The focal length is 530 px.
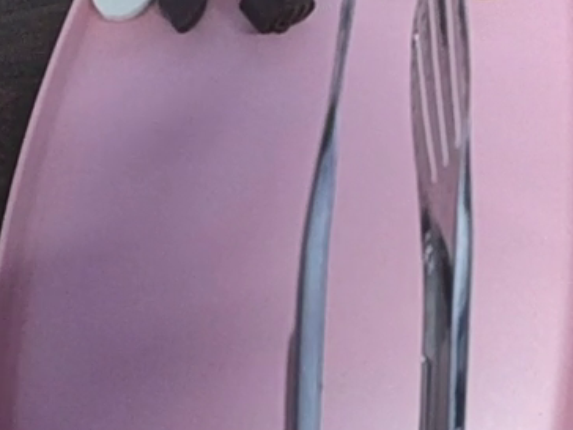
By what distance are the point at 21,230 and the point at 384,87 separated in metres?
0.144

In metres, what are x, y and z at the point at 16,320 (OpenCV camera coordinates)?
(-0.096, 0.035, 0.169)

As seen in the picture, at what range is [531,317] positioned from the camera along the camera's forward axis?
185mm

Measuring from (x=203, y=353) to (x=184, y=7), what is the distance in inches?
4.89

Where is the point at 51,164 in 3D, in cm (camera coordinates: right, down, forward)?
(-8.6, -1.9, 18.1)

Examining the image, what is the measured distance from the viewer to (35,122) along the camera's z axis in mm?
173

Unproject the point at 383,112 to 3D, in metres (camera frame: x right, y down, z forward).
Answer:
(0.036, -0.039, 0.196)

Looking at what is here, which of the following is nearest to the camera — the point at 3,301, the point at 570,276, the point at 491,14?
the point at 3,301

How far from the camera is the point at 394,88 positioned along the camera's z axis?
199 mm

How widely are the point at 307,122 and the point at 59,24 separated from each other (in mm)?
111

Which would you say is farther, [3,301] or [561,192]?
[561,192]

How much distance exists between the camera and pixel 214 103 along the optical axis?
192 mm

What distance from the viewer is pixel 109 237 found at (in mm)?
180

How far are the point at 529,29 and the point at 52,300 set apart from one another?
8.82 inches

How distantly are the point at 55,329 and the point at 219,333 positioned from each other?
0.059m

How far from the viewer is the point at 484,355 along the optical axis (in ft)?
0.594

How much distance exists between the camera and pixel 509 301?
18.5 centimetres

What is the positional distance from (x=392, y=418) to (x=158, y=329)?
8.7cm

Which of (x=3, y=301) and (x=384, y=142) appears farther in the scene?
(x=384, y=142)

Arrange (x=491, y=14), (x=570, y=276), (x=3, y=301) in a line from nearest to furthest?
(x=3, y=301)
(x=570, y=276)
(x=491, y=14)

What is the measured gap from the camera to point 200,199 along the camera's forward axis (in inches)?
7.27

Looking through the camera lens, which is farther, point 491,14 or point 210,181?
point 491,14

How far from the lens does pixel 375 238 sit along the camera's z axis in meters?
0.187
